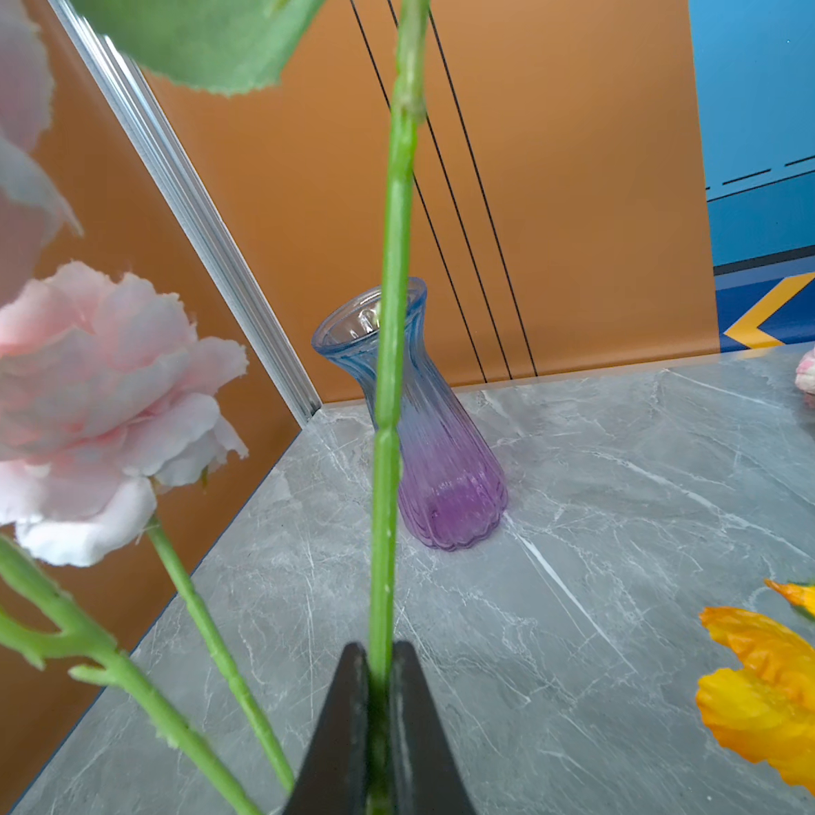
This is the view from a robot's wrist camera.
Ignoring sideways offset, the rose stem seen at (x=397, y=214) is ahead of the fingertips along the approach axis by 20 mm.
To aim the arm at the rose stem seen at (x=397, y=214), jog it 5 mm to the right and 78 mm up.
